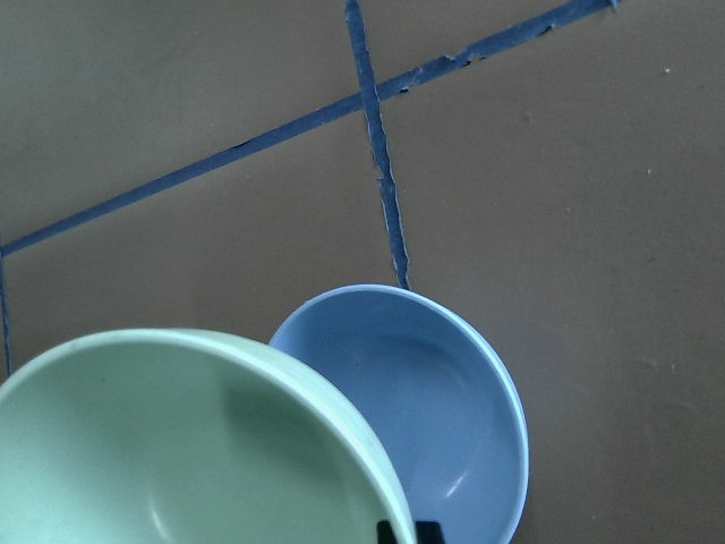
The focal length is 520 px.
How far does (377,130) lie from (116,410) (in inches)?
7.74

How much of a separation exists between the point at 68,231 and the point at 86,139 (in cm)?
7.8

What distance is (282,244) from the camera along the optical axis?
331mm

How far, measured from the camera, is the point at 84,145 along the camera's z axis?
429 mm

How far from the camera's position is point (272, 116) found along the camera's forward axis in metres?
0.34

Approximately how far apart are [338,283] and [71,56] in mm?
323

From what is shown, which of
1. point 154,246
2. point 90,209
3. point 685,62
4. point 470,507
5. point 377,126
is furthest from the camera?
point 90,209

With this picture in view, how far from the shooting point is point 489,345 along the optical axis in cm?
26.3

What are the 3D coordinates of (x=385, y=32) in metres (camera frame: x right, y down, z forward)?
(0.012, -0.135, 0.296)

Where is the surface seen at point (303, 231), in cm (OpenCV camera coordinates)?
(-3.8, -2.4, 32.3)

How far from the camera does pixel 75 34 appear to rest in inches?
17.15

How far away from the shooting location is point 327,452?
0.18m

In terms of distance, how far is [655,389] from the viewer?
0.23 metres

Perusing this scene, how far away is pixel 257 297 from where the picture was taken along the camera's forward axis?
34.1cm

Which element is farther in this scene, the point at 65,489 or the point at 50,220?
the point at 50,220

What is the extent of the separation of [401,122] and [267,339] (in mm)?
158

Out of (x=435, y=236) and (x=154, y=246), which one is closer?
(x=435, y=236)

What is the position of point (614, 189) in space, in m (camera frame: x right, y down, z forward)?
(0.115, -0.037, 0.239)

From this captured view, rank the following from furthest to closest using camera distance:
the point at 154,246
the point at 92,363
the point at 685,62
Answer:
the point at 154,246 > the point at 685,62 > the point at 92,363

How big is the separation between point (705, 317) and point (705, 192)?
0.176 ft

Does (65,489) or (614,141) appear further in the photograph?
(614,141)

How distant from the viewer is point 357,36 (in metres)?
0.30

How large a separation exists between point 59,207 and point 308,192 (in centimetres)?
25.8
